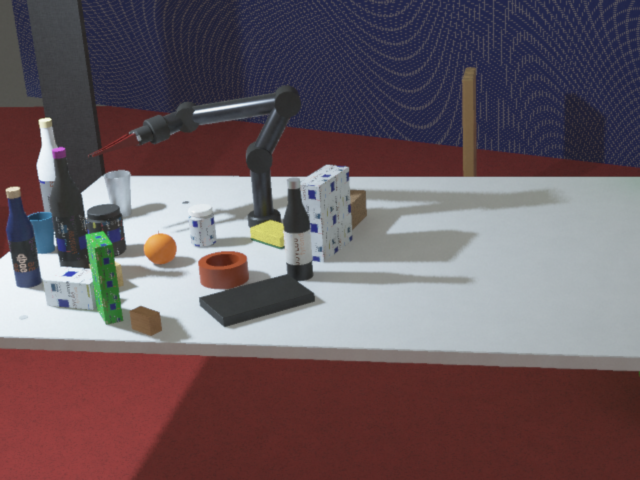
The camera is separated from the box at 104,277 by 2.16 metres.
Looking through the camera, the bottle at 22,243 is about 2.38 metres away.
The range from the camera to the point at 623,232 is 2.51 metres.
Given the point at 39,207 and the sponge at 269,234, the farther one from the lens is the point at 39,207.
Looking at the point at 543,274 and the point at 227,220, what sits nearer the lens is the point at 543,274.
